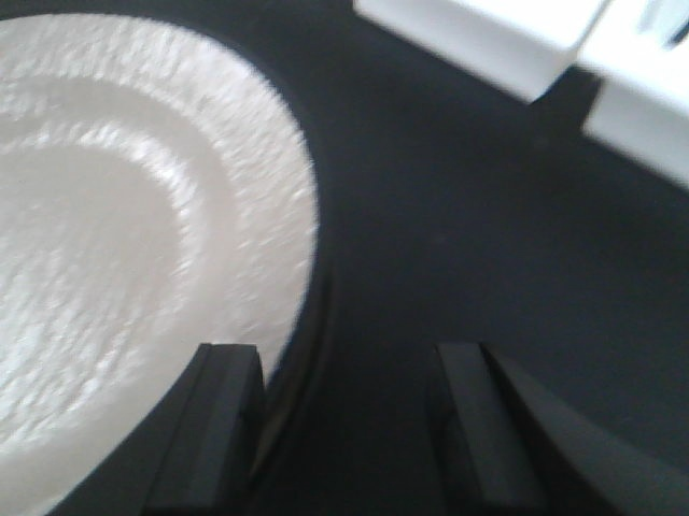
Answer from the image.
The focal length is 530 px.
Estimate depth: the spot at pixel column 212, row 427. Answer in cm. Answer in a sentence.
It's roughly 8 cm from the lens.

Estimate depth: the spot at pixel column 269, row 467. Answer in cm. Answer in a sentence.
It's roughly 20 cm from the lens.

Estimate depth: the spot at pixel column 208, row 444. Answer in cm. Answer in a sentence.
It's roughly 8 cm from the lens.

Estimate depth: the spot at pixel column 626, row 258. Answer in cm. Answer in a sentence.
It's roughly 27 cm from the lens.

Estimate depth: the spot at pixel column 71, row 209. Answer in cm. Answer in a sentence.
It's roughly 22 cm from the lens.

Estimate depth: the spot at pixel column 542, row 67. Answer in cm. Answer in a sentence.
It's roughly 25 cm from the lens.

